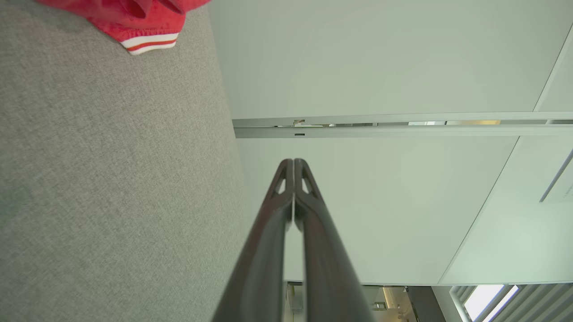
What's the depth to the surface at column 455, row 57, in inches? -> 23.6
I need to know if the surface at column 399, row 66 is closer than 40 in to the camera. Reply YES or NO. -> YES
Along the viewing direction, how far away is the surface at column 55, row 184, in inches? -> 5.0
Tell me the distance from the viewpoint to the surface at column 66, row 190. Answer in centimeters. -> 13.2
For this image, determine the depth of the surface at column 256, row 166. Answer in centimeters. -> 84.5
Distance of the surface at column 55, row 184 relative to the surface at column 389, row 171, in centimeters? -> 85.5
